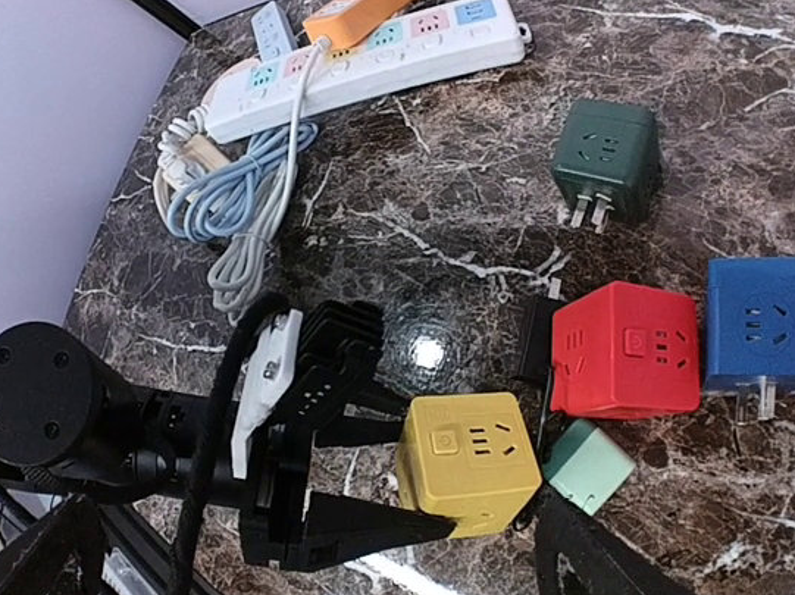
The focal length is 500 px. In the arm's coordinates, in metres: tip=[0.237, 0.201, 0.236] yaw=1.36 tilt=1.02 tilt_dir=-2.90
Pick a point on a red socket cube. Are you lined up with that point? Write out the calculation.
Red socket cube: pixel (626, 347)
Spot straight below the gripper: (556, 497)
Error right in the image ≈ 0.057 m
Error up in the image ≈ 0.063 m
Image right, in the arm's axes = (cos(yaw), sin(yaw)) = (cos(1.36), sin(1.36)) = (0.209, 0.978)
Image up, in the arm's axes = (-sin(yaw), cos(yaw)) = (-0.978, 0.209)
Move = error right · image right + error up · image up = 0.057 · (0.209, 0.978) + 0.063 · (-0.978, 0.209) = (-0.050, 0.069) m
Goal = tip + move = (0.237, 0.201) + (-0.050, 0.069) = (0.187, 0.270) m
Distance to move = √((-0.050)² + 0.069²) = 0.085 m
Lined up (within 0.02 m)? 0.085 ≥ 0.02, so no
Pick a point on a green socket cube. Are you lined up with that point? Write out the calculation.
Green socket cube: pixel (587, 467)
Spot straight below the gripper: (556, 497)
Error right in the image ≈ 0.024 m
Error up in the image ≈ 0.014 m
Image right, in the arm's axes = (cos(yaw), sin(yaw)) = (cos(1.36), sin(1.36)) = (0.209, 0.978)
Image up, in the arm's axes = (-sin(yaw), cos(yaw)) = (-0.978, 0.209)
Move = error right · image right + error up · image up = 0.024 · (0.209, 0.978) + 0.014 · (-0.978, 0.209) = (-0.009, 0.026) m
Goal = tip + move = (0.237, 0.201) + (-0.009, 0.026) = (0.228, 0.227) m
Distance to move = √((-0.009)² + 0.026²) = 0.028 m
Lined up (within 0.02 m)? 0.028 ≥ 0.02, so no
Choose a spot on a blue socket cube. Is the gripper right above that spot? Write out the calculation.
Blue socket cube: pixel (760, 303)
Spot straight below the gripper: (556, 497)
Error right in the image ≈ 0.130 m
Error up in the image ≈ 0.072 m
Image right, in the arm's axes = (cos(yaw), sin(yaw)) = (cos(1.36), sin(1.36)) = (0.209, 0.978)
Image up, in the arm's axes = (-sin(yaw), cos(yaw)) = (-0.978, 0.209)
Move = error right · image right + error up · image up = 0.130 · (0.209, 0.978) + 0.072 · (-0.978, 0.209) = (-0.043, 0.142) m
Goal = tip + move = (0.237, 0.201) + (-0.043, 0.142) = (0.194, 0.343) m
Distance to move = √((-0.043)² + 0.142²) = 0.148 m
Lined up (within 0.02 m)? 0.148 ≥ 0.02, so no
